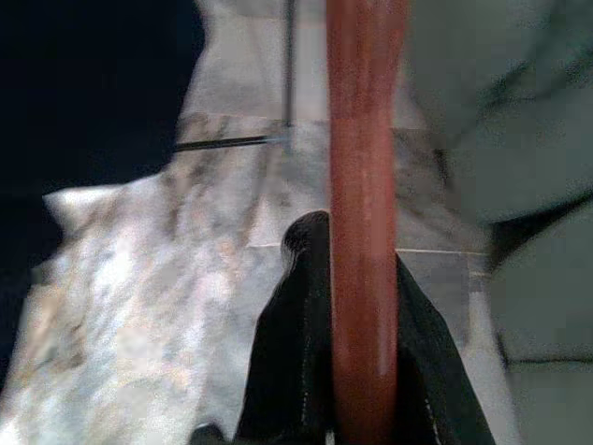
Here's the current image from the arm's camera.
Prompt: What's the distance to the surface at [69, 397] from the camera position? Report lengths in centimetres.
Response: Roughly 64.6 cm from the viewpoint.

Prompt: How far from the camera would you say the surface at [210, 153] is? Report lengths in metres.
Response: That's 0.826 m.

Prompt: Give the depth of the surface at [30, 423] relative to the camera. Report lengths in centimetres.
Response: I'd estimate 62.9 cm.

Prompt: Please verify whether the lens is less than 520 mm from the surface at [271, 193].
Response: no

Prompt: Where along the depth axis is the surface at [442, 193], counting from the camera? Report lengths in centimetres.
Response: I'd estimate 83.9 cm.

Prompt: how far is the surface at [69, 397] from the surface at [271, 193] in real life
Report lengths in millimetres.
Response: Roughly 521 mm.

